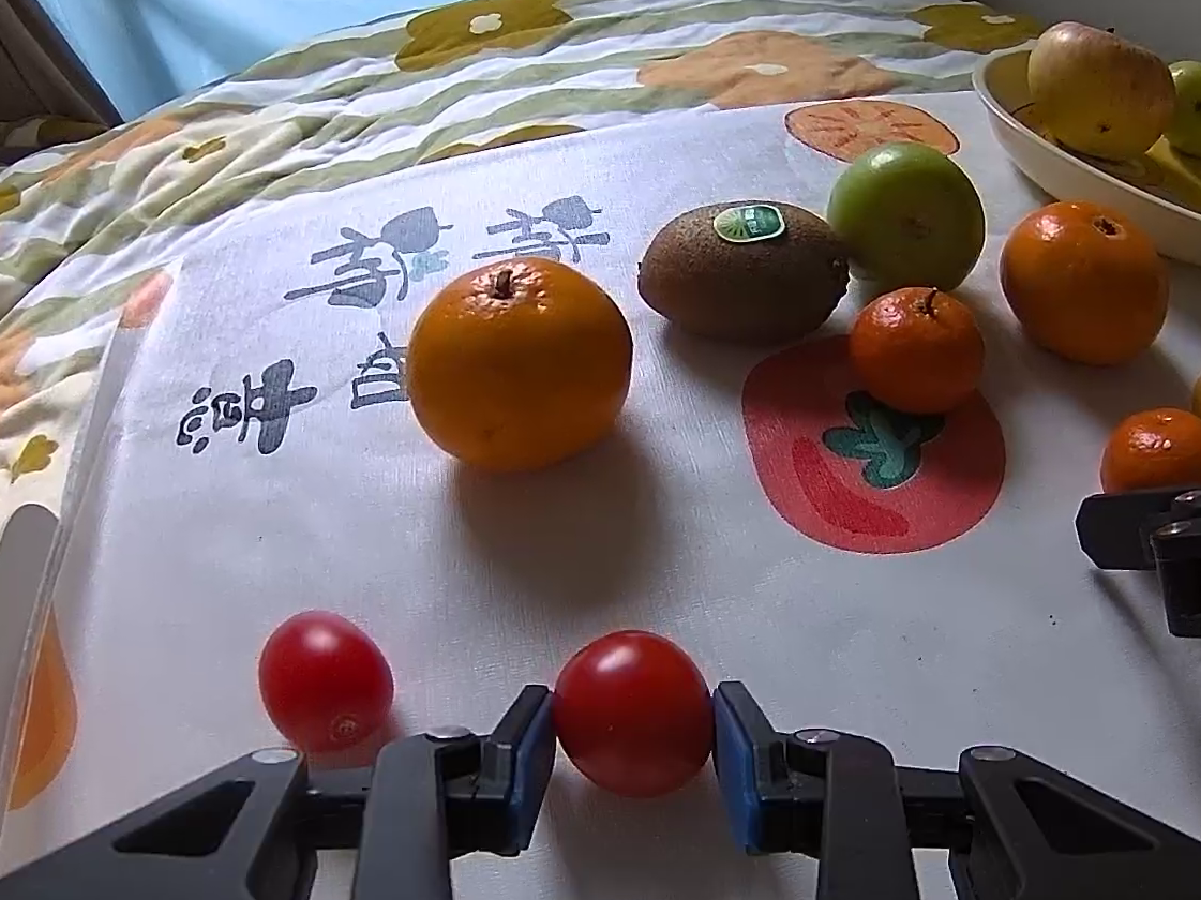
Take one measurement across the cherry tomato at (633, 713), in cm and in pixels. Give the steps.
Actual size ≈ 3.2 cm
Edges: (633, 630), (633, 797)
Apparent size = 797 - 630 = 167 px
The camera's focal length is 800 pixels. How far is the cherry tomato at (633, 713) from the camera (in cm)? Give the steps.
Depth = focal length * actual size / apparent size = 800 * 3.2 / 167 = 15.3 cm
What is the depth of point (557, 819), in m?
0.16
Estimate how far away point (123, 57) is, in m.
1.16
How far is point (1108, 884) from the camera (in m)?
0.06
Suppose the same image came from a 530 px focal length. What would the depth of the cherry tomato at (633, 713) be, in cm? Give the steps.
Depth = focal length * actual size / apparent size = 530 * 3.2 / 167 = 10.2 cm
